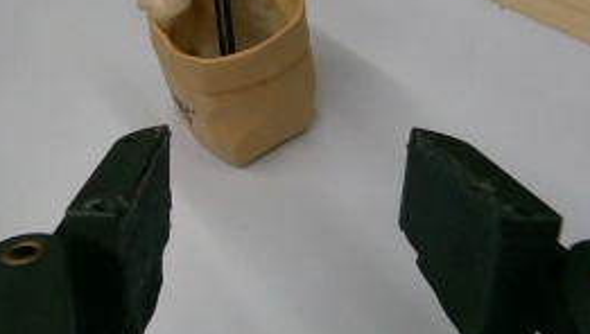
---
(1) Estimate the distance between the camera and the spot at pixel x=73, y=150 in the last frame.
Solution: 269 millimeters
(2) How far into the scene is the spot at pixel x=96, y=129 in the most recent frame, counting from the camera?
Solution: 275 millimeters
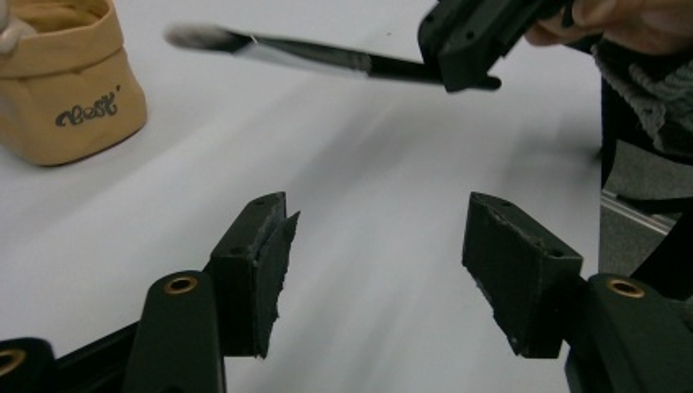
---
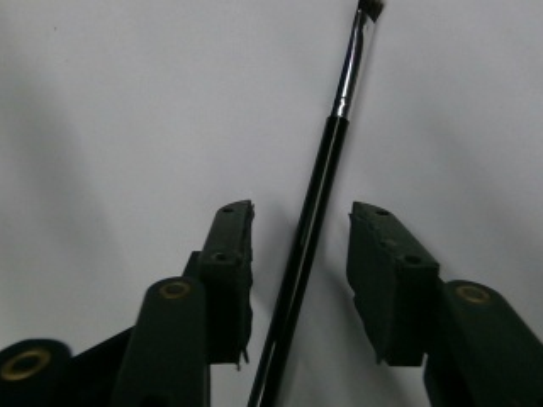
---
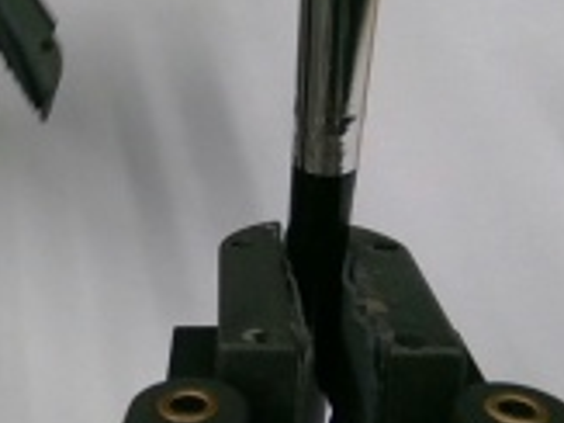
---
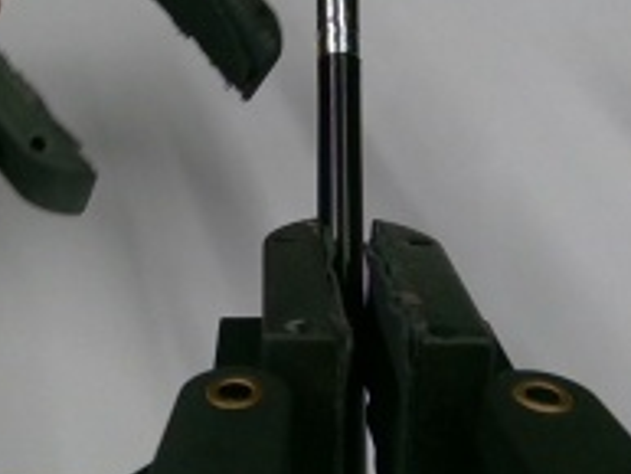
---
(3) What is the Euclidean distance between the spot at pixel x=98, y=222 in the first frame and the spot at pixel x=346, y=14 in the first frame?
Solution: 269 millimeters
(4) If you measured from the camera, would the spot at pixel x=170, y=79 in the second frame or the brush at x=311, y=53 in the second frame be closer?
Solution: The brush at x=311, y=53 in the second frame
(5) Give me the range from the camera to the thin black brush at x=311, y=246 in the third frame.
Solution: 116 millimeters
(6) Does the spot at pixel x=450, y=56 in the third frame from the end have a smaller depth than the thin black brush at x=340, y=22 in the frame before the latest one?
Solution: No
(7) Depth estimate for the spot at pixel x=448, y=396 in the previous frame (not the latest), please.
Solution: 73 millimeters
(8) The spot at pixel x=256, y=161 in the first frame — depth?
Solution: 253 millimeters
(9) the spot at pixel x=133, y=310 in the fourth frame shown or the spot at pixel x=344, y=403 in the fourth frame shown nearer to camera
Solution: The spot at pixel x=344, y=403 in the fourth frame shown
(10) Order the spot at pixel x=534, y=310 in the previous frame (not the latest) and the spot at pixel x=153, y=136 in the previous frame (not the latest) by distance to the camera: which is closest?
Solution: The spot at pixel x=534, y=310 in the previous frame (not the latest)
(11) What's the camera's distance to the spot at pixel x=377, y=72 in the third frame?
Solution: 131 millimeters
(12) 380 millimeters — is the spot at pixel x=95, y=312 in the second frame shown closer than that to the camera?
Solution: Yes
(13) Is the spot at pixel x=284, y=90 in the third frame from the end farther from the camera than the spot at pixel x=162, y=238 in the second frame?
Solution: No
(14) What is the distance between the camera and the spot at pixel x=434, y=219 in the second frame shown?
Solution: 240 millimeters
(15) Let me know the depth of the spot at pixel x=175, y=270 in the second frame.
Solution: 188 millimeters
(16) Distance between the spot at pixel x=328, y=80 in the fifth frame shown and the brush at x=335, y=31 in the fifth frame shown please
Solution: 8 millimeters
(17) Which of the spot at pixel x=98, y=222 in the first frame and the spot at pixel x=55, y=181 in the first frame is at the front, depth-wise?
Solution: The spot at pixel x=98, y=222 in the first frame
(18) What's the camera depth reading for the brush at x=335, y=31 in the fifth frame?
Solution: 101 millimeters
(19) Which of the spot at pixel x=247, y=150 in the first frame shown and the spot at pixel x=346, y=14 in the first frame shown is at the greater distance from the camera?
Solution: The spot at pixel x=346, y=14 in the first frame shown
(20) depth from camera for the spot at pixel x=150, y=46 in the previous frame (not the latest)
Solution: 355 millimeters
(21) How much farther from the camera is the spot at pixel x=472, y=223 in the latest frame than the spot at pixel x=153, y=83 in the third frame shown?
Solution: 116 millimeters
